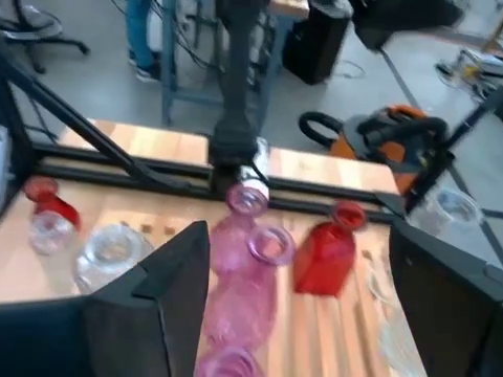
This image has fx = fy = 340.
If a scanner moves across this frame left to right, which of the red vase at (326, 251) or the pink vase at (240, 310) gets scanned earlier? the pink vase
If the robot finishes with the pink vase at (240, 310) and moves on to the red vase at (326, 251), is its sideways motion in the image to the left or right? right
